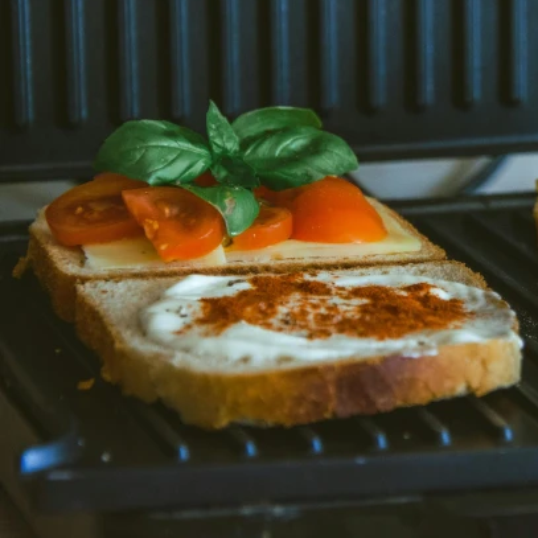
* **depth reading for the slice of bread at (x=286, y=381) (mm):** 495
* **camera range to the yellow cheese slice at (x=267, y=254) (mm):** 596
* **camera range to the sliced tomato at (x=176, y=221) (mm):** 590
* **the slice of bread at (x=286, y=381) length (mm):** 108
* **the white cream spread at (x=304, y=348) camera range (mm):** 506
